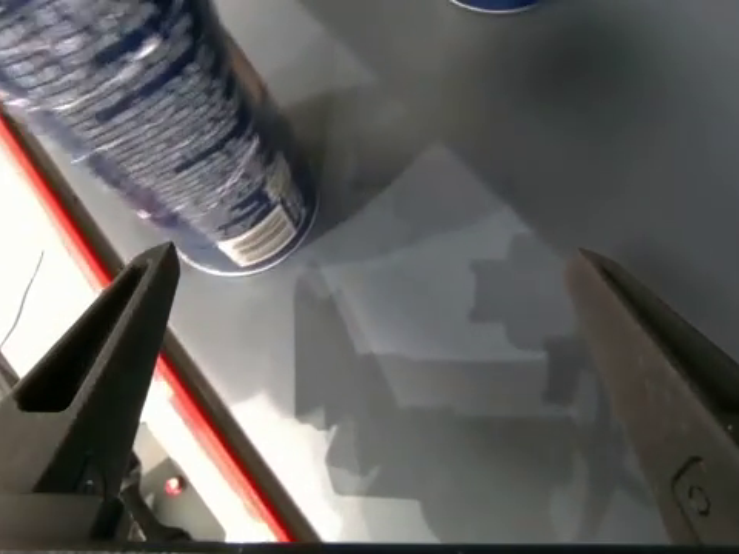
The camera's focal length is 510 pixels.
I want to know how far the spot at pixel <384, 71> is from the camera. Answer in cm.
~23.6 cm.
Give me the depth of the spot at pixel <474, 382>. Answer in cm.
~20.1 cm.
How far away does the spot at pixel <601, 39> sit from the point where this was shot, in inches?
~9.2 in.
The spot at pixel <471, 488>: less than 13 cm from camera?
Nope.
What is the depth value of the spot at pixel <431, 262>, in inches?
~8.4 in.
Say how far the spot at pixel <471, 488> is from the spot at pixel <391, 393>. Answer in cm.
~4.6 cm.
